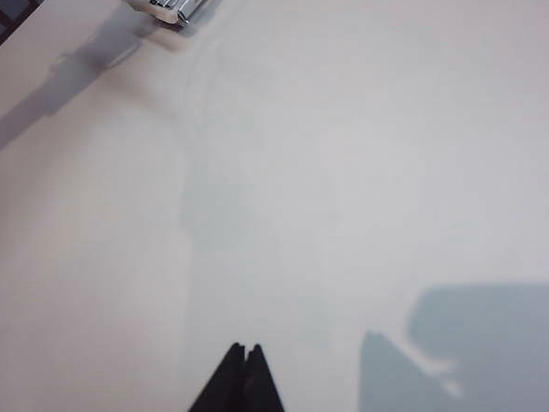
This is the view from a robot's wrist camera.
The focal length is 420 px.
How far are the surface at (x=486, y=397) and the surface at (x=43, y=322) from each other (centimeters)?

Somewhere around 28.0 centimeters.

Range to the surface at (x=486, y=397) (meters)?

I'd estimate 0.165 meters.

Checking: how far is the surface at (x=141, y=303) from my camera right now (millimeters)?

Somewhere near 272 millimeters.

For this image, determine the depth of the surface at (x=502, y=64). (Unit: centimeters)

About 23.2 centimeters from the camera.

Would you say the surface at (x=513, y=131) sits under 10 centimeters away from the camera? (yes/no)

no

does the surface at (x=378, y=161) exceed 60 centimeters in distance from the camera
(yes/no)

no

